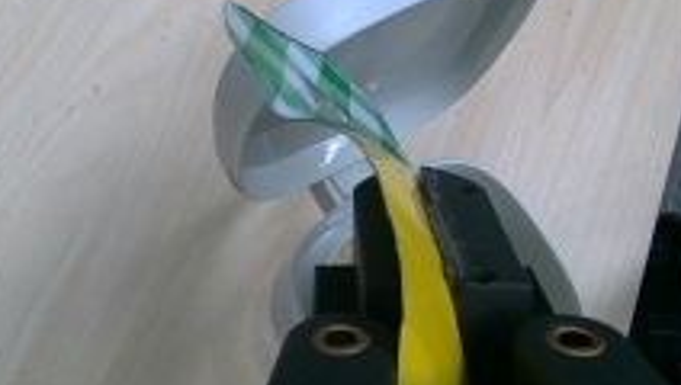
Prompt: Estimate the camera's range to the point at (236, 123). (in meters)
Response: 0.127 m

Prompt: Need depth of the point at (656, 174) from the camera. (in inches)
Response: 13.1 in

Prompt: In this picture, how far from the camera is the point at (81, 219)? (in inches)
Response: 11.0 in

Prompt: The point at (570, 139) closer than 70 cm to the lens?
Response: yes

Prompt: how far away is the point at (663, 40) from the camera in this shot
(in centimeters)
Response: 35.9 cm

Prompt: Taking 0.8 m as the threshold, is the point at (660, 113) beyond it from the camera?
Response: no

